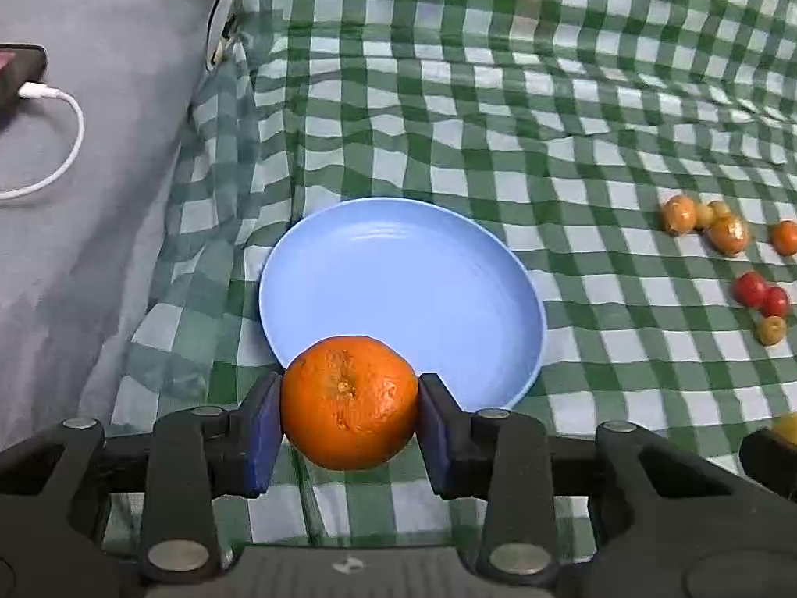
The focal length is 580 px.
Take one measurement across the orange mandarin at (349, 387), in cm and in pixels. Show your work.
Real size ≈ 3.3 cm
Opposite edges: (349, 336), (349, 471)
Size in pixels = 471 - 336 = 135 px
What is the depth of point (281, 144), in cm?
48.8
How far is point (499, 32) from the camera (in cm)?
66.3
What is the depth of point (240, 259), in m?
0.390
